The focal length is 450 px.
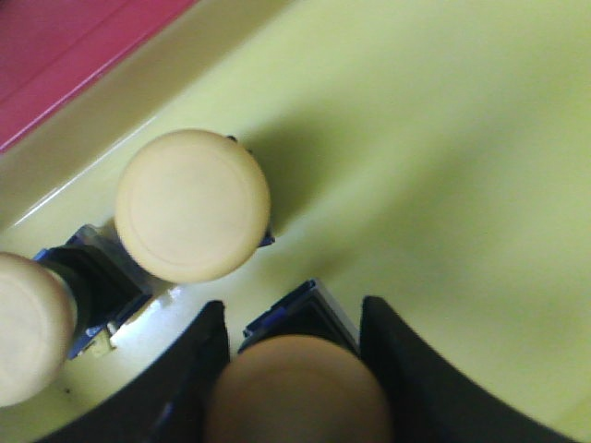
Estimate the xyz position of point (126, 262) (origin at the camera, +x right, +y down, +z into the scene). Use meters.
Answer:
(-0.064, 0.020, 0.176)

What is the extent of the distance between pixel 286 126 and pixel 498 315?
115 mm

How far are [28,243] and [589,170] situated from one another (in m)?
0.231

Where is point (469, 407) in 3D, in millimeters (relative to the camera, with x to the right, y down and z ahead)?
(26, 29, 69)

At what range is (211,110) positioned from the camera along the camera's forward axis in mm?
187

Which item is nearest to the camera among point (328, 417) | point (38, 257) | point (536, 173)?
point (328, 417)

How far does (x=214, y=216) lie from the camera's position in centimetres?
11.3

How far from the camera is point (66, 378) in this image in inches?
7.50

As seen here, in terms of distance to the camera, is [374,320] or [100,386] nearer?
[374,320]

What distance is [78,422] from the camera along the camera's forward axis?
0.066 meters

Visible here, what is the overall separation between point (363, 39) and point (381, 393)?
0.475 feet

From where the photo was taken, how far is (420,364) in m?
0.082

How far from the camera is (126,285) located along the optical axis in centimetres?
16.0

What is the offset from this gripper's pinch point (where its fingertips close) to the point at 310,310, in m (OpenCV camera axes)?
(0.003, 0.001, 0.032)

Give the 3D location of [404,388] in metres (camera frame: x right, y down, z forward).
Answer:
(0.019, 0.030, 0.079)

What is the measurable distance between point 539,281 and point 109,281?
16.5 centimetres

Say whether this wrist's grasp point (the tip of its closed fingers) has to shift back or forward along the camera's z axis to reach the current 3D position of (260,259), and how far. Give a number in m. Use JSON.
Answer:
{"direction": "forward", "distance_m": 0.071}

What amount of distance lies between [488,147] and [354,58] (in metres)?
0.066

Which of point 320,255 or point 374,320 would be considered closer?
point 374,320

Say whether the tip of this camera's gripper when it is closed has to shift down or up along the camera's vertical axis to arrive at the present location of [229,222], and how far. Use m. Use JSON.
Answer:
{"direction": "up", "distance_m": 0.029}

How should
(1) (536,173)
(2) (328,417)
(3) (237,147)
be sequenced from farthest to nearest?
(1) (536,173), (3) (237,147), (2) (328,417)

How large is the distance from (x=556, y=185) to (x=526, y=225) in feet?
0.066

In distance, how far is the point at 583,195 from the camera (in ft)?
0.606

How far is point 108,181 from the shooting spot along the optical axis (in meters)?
0.189

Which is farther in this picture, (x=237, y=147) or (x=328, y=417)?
(x=237, y=147)

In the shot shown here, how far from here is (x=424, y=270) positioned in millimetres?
186

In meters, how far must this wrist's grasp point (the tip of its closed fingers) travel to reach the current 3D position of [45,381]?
0.067
